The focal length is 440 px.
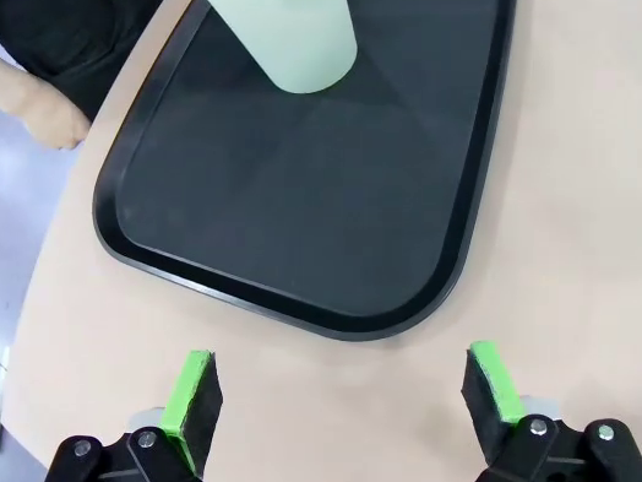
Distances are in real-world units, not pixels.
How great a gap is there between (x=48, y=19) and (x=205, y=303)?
14.29 inches

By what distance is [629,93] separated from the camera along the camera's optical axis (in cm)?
22.8

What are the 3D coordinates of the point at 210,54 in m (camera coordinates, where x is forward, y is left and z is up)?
(0.327, 0.090, 0.148)

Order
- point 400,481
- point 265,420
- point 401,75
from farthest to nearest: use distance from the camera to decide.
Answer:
point 401,75, point 265,420, point 400,481

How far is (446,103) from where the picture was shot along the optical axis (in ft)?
0.85

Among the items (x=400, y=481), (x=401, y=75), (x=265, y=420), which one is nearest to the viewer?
(x=400, y=481)

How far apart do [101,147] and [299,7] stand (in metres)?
0.22

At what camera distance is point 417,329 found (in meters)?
0.23

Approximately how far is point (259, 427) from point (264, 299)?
0.07 metres

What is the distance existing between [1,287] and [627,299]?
2024 millimetres

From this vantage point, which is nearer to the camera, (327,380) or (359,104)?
(327,380)

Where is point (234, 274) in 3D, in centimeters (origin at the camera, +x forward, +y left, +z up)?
(26.6, 5.2, -2.0)

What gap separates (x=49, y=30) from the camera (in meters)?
0.38

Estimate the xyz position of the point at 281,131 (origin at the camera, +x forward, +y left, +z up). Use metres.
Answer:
(0.285, 0.027, 0.072)

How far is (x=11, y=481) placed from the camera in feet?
4.17

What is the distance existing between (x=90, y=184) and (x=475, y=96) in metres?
0.30

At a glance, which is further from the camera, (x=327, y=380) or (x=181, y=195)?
(x=181, y=195)

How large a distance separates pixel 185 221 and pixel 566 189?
23.9 cm

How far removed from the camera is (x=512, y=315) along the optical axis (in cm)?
21.7

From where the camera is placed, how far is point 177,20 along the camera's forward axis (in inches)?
14.15

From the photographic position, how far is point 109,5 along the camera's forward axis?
0.39 meters

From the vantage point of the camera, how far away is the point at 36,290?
0.32 metres

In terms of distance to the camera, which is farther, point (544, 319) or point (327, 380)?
point (327, 380)
